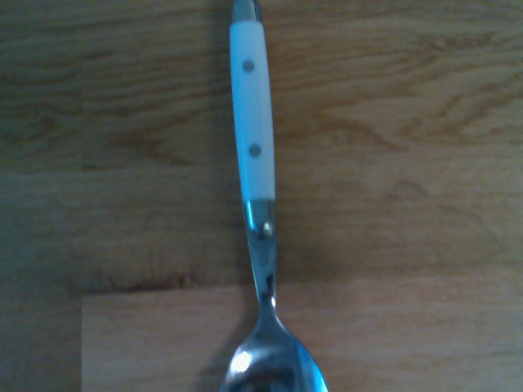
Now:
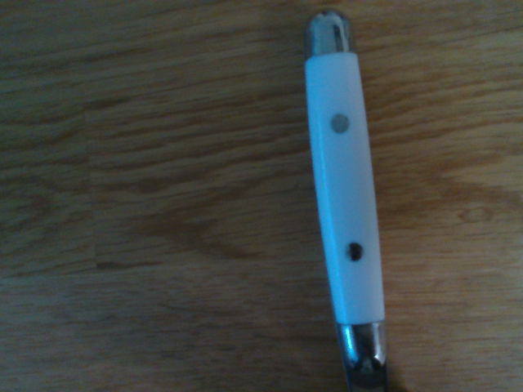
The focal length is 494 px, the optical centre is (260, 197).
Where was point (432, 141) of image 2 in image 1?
[316, 90]
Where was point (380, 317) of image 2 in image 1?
[272, 198]
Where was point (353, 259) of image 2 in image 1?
[254, 156]
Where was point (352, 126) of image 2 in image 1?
[257, 69]
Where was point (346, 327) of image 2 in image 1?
[248, 202]
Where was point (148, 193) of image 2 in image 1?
[121, 118]
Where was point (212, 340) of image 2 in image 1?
[160, 221]
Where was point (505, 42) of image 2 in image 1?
[366, 26]
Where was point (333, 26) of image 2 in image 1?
[247, 4]
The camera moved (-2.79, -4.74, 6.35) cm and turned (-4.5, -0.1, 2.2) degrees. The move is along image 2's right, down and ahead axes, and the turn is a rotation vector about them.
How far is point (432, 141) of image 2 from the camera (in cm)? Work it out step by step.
Match in image 1: (316, 90)
Lens distortion: small
Without the rotation = (316, 90) rotated by (4.5, 0.1, -2.2) degrees = (313, 46)
Shift in x = 313 - 432 = -119 px
Pixels from centre = 313 - 260 = 53 px
Depth = (focal length * move right - pixels from centre * move ahead) / shift = (494 * (-2.79) - 53 * 6.35) / (-119) = (-1378.26 - 336.55) / (-119) = -1714.81 / (-119) = 14.4 cm
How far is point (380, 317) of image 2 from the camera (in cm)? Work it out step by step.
Match in image 1: (272, 198)
Lens distortion: small
Without the rotation = (272, 198) rotated by (4.5, 0.1, -2.2) degrees = (272, 159)
Shift in y = 159 - 317 = -158 px
Pixels from centre = 159 - 197 = -38 px
Depth = (focal length * move down - pixels from centre * move ahead) / shift = (494 * (-4.74) - (-38) * 6.35) / (-158) = (-2341.56 - (-241.3)) / (-158) = -2100.26 / (-158) = 13.3 cm
